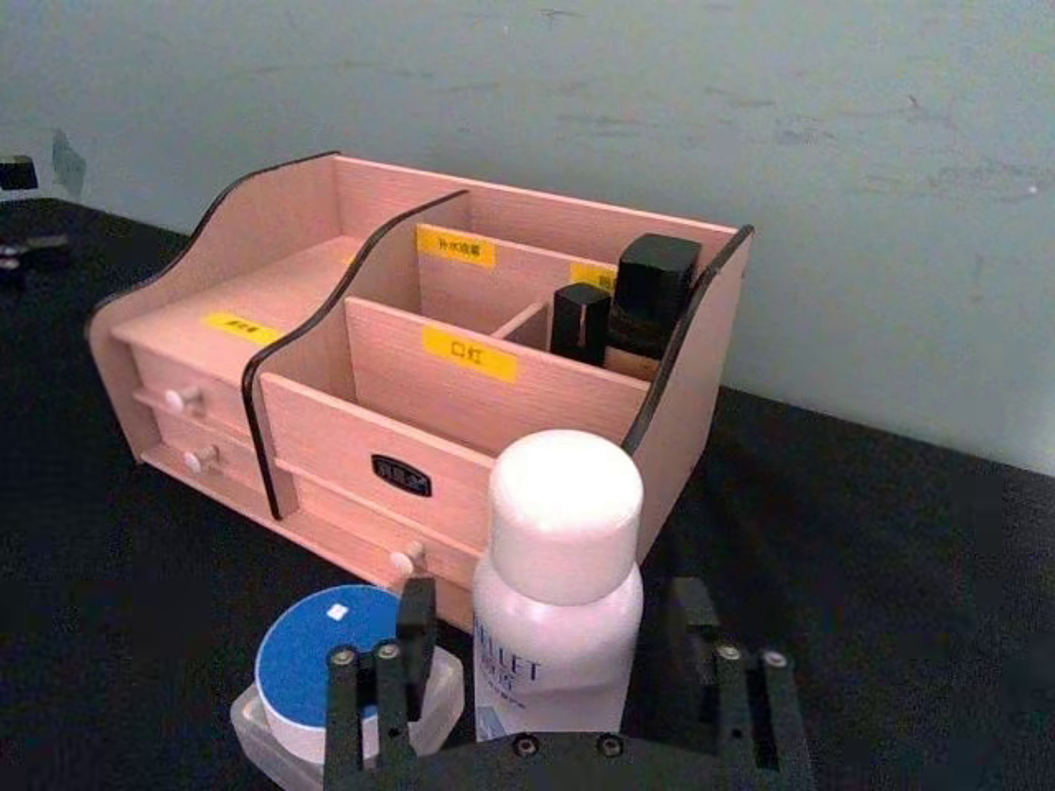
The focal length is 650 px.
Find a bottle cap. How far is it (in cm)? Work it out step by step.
Position in the image: (566, 486)
Endpoints: (566, 430), (566, 603)
Apparent span = 603 - 430 = 173 px
Physical span ≈ 4.1 cm
Depth = focal length * physical span / apparent span = 650 * 4.1 / 173 = 15.4 cm
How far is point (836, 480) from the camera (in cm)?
36.7
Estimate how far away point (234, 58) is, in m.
0.548
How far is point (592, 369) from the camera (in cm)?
26.3
